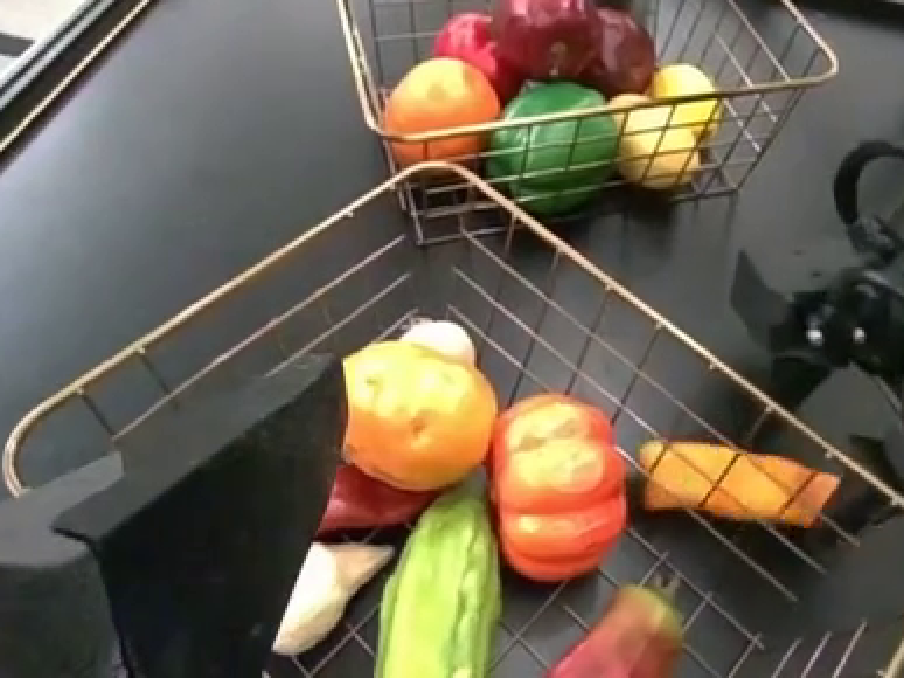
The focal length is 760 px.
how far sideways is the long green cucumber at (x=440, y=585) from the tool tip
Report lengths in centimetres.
left: 6.4
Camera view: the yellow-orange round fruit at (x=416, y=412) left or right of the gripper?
left
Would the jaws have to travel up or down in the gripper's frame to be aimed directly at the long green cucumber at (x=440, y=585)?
down
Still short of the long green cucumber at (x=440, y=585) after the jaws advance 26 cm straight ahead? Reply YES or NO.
NO
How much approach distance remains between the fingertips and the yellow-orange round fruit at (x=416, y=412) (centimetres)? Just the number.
18.8
